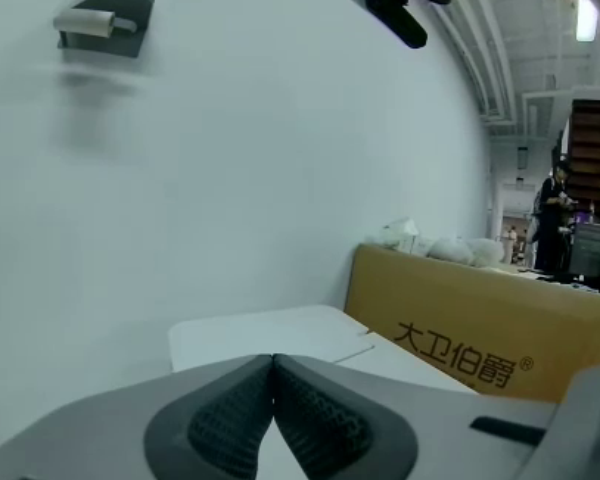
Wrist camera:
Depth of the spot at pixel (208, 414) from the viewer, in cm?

5.9cm.

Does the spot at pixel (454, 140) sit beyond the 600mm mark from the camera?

Yep.

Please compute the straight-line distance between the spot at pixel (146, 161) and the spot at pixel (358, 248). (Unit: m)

0.697m.

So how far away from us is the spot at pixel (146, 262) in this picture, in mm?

395mm.

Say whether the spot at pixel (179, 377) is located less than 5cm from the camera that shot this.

Nope.

